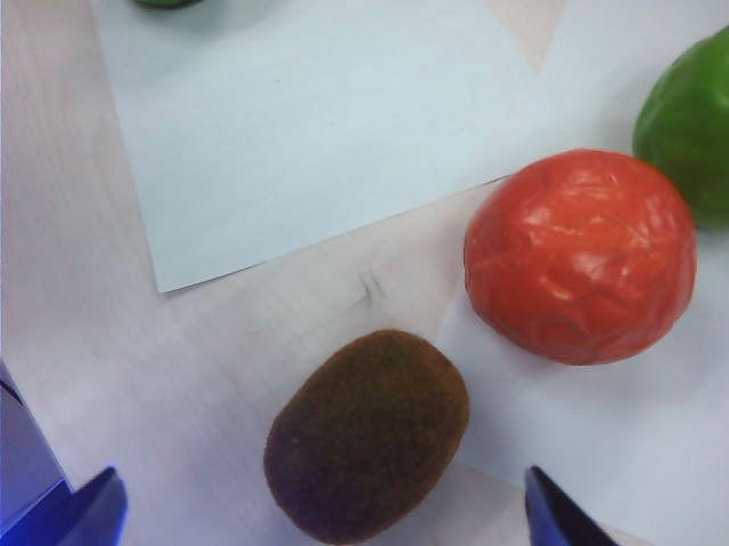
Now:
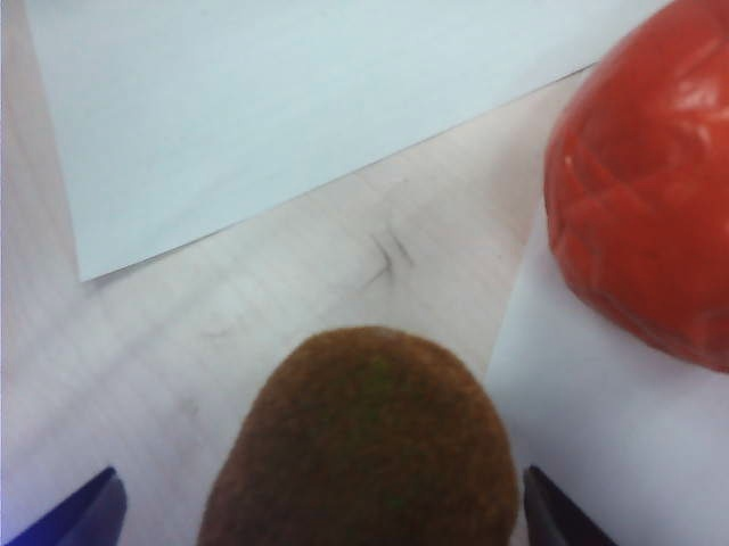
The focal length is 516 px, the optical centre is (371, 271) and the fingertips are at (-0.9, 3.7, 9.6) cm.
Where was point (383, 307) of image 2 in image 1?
[362, 320]
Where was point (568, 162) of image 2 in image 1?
[474, 242]
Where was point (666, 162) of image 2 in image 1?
[516, 246]
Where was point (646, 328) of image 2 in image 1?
[509, 331]
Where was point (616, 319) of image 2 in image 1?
[497, 327]
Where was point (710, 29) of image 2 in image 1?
[538, 185]
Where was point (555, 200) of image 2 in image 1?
[467, 262]
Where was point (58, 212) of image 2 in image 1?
[140, 244]
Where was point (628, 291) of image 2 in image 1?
[500, 310]
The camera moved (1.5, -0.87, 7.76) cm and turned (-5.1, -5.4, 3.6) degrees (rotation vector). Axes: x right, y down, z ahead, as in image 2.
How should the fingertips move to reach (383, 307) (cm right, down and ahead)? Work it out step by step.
In image 1: (362, 320)
Lens distortion: small
Corrected for the turn = (362, 320) rotated by (5.1, 5.4, -3.6) degrees = (412, 273)
Disparity in y = 273 - 307 = -34 px
Pixels from centre = 273 - 271 = 2 px
Depth = (focal length · move down - pixels from centre · move ahead) / disparity = (516 · (-0.87) - 2 · 7.76) / (-34) = (-448.92 - 15.52) / (-34) = -464.44 / (-34) = 13.7 cm
Right of the camera = (x - centre x) · depth / focal length = (383 - 371) · 13.7 / 516 = 0.3 cm
Down from the camera = (y - centre y) · depth / focal length = (307 - 271) · 13.7 / 516 = 1.0 cm
From the fingertips = (right, down, depth) - fingertips = (0.3, 1.0, 13.7) - (-0.9, 3.7, 9.6) = (1.2, -2.7, 4.1) cm
Is that point where the fingertips would close? no
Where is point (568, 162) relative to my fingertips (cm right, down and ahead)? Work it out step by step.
In image 1: (474, 242)
Lens distortion: small
Corrected for the turn = (474, 242) rotated by (5.1, 5.4, -3.6) degrees = (523, 186)
Disparity in x = 523 - 568 = -45 px
Pixels from centre = 523 - 371 = 152 px
Depth = (focal length · move right - pixels from centre · move ahead) / disparity = (516 · 1.5 - 152 · 7.76) / (-45) = (774 - 1179.52) / (-45) = -405.52 / (-45) = 9.0 cm
Right of the camera = (x - centre x) · depth / focal length = (568 - 371) · 9.0 / 516 = 3.4 cm
Down from the camera = (y - centre y) · depth / focal length = (162 - 271) · 9.0 / 516 = -1.9 cm
From the fingertips = (right, down, depth) - fingertips = (3.4, -1.9, 9.0) - (-0.9, 3.7, 9.6) = (4.3, -5.6, -0.6) cm
Is that point where the fingertips would close? no
